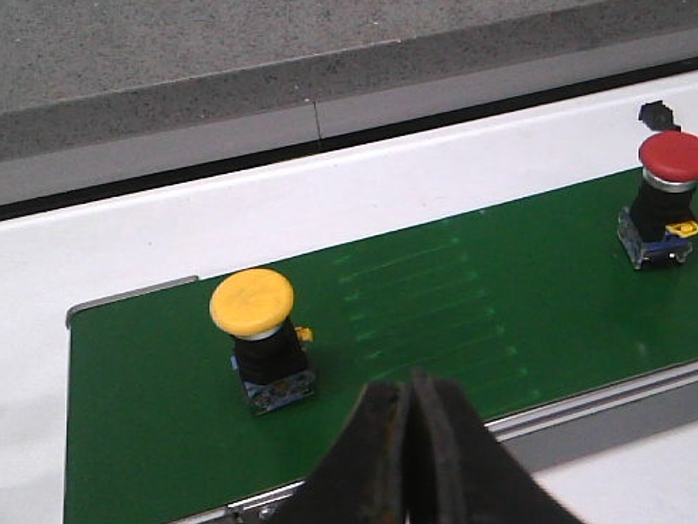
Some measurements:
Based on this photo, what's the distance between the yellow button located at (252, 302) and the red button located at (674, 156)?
About 22.5 centimeters

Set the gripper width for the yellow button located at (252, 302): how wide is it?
About 3.7 centimeters

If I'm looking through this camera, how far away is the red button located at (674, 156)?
About 36.1 centimeters

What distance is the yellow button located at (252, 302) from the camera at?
About 31.3 centimeters

